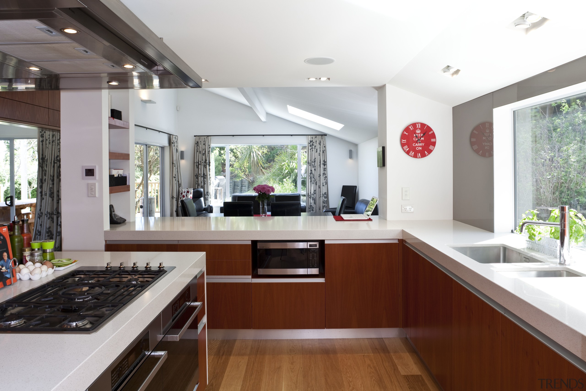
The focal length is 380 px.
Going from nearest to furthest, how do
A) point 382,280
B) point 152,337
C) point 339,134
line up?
point 152,337, point 382,280, point 339,134

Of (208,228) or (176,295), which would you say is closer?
(176,295)

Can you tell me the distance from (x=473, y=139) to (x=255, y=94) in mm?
4923

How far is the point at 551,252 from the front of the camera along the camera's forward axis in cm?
187

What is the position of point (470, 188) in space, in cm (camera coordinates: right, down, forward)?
(140, -6, 299)

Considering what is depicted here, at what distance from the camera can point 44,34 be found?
3.55 ft

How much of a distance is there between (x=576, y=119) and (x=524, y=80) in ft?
1.28

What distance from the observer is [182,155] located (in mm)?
9539

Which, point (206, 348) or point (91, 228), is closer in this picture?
point (206, 348)

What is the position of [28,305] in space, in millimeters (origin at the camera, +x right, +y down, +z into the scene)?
(-860, 359, 1240)

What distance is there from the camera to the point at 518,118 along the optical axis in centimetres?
260

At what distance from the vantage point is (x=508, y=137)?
2.68 metres

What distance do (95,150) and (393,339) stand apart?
2.67m

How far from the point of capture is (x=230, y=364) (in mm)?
2574

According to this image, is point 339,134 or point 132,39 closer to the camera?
point 132,39

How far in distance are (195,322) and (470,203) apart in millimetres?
2270

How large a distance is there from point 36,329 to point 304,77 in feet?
8.46

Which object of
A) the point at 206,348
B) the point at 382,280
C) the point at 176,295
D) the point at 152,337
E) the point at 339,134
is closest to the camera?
the point at 152,337

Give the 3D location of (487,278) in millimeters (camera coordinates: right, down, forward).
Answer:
(768, 327, 1505)

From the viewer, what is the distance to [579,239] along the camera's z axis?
1.83 meters

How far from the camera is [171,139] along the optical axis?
29.0 ft

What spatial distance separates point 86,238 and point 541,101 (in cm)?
330

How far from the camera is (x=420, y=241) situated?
240 centimetres
